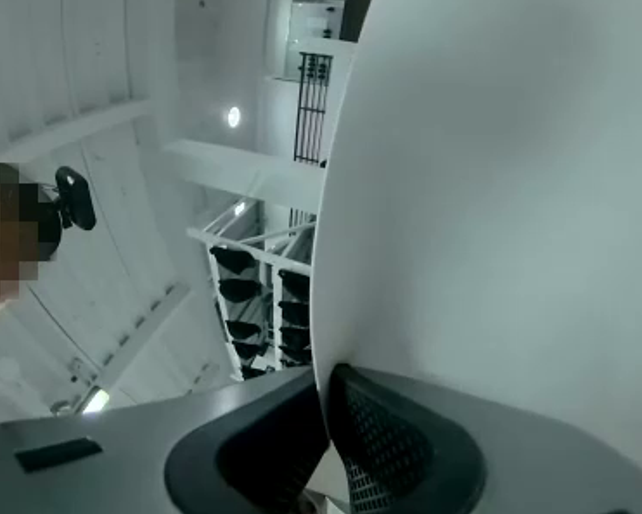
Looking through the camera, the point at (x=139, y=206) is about 1.80 metres away.
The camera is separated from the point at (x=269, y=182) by 1.56 metres.
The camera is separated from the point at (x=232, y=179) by 1.65 metres.
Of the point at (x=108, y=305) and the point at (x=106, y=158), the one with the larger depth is the point at (x=108, y=305).
